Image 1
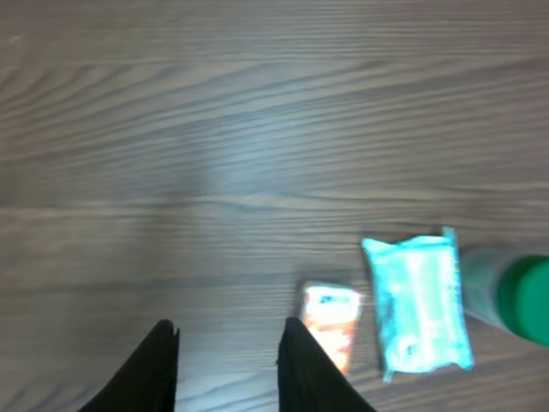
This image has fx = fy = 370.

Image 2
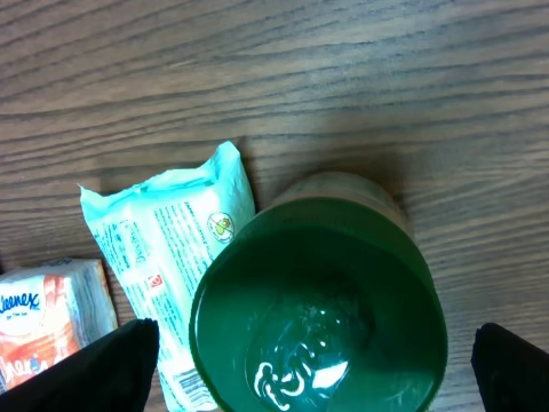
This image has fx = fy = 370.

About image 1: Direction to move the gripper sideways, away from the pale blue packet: left.
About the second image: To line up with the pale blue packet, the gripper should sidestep left.
